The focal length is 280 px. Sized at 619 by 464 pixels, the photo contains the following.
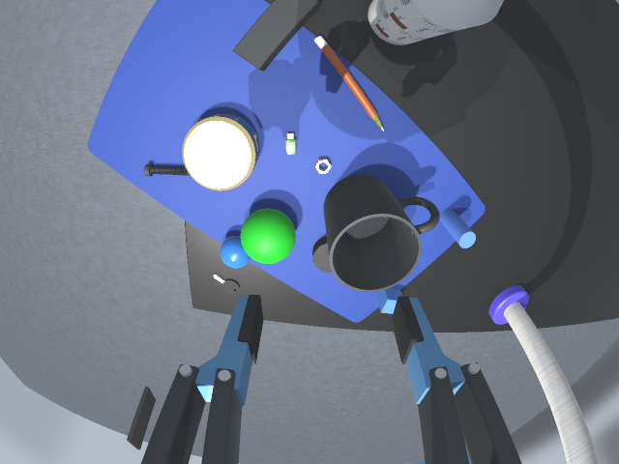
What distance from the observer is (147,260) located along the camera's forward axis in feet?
3.87

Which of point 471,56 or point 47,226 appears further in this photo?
point 47,226

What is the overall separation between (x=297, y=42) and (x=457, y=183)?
0.871ft

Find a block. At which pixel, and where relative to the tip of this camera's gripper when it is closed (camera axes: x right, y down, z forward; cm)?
[274,31], offset (-4.3, -22.7, 8.9)

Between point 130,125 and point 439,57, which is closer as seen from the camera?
point 439,57

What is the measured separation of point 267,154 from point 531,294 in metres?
0.58

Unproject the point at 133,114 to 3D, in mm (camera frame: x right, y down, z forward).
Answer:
(-220, -147, 286)

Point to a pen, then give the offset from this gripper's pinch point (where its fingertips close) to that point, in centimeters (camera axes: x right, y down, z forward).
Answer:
[348, 79], offset (3.2, -19.9, 13.8)

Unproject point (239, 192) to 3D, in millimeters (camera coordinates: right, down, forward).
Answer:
(-88, -49, 344)

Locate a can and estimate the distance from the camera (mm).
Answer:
(221, 152), 283 mm

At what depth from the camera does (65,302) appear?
1369 mm

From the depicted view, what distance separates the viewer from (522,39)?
0.762 feet

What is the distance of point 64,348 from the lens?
5.545 ft

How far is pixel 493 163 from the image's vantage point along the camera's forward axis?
324mm

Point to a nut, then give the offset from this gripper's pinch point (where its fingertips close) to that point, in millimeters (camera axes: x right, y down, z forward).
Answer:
(323, 170), offset (7, -109, 194)

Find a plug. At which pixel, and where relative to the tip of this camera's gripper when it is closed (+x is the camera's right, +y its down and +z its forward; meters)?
[290, 144], offset (-0.031, -0.136, 0.178)

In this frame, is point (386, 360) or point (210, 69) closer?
point (210, 69)

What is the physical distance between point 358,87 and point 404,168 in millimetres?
115

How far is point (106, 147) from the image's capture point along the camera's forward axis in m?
0.30

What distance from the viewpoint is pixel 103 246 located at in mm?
1143

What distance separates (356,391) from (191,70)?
2051 millimetres

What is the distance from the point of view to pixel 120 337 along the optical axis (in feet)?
4.95

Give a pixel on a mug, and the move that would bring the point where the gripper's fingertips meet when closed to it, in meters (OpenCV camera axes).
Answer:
(372,240), offset (0.073, -0.026, 0.232)
